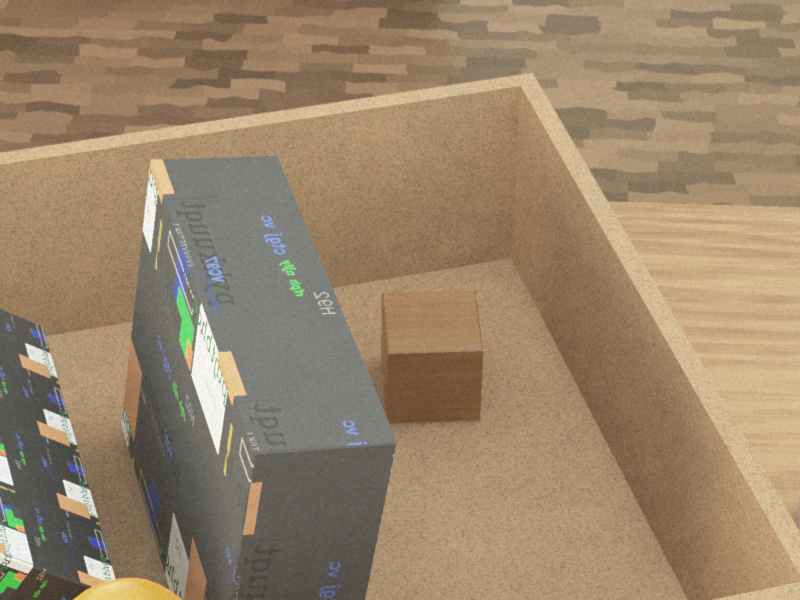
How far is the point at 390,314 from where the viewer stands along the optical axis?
126.2 cm

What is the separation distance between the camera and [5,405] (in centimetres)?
110.3

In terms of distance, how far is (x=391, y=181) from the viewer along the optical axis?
4.332 feet

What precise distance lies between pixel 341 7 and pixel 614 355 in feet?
6.385

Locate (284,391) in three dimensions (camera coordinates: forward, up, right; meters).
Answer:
(1.033, -0.039, -0.049)

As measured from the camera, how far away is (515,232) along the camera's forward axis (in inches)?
53.60

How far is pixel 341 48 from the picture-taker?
3046 millimetres

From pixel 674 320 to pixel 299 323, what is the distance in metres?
0.192

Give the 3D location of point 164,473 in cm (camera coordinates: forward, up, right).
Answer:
(116.1, -8.2, -11.2)

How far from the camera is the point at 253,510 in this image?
3.342 ft

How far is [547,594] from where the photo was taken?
1.176m

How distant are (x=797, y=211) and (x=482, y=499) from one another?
311mm

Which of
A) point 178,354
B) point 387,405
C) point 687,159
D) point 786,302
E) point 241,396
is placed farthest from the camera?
point 687,159

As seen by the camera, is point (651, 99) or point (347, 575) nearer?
point (347, 575)

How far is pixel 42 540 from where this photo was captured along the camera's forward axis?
1031 mm

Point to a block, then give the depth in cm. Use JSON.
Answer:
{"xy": [431, 356], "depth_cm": 124.2}

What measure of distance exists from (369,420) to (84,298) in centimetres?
32.9

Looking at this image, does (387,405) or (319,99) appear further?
(319,99)
